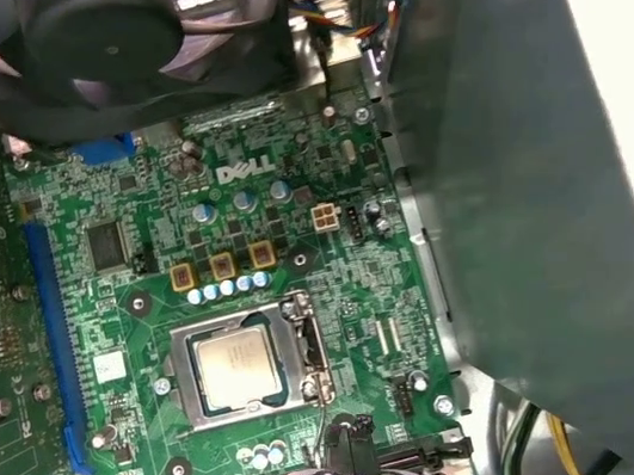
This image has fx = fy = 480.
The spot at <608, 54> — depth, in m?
0.070 m.
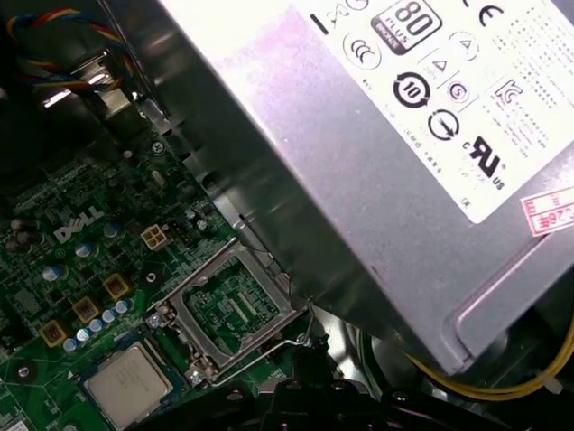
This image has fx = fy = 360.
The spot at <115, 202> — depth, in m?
0.193 m.
